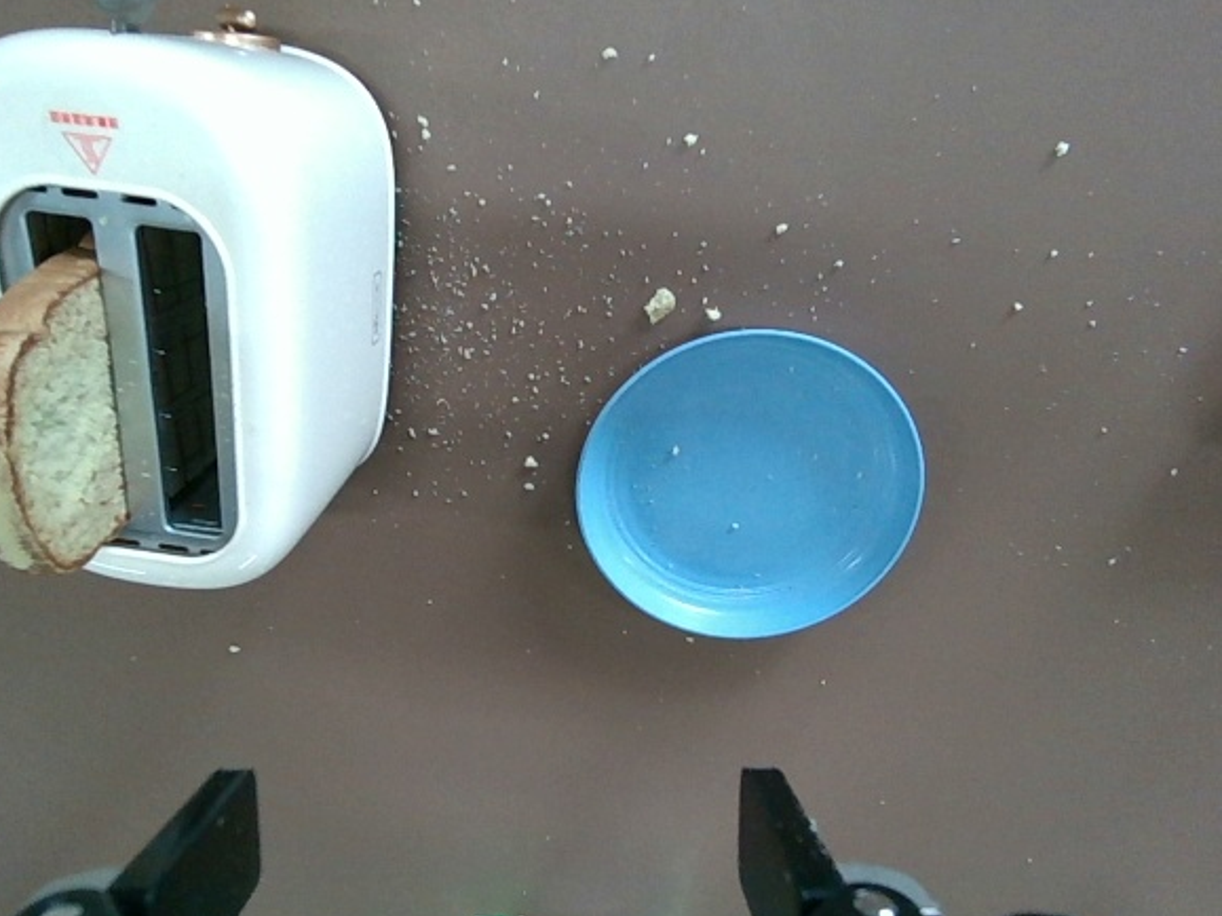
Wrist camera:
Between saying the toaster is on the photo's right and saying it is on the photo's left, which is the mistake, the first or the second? the first
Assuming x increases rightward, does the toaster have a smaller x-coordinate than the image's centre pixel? yes
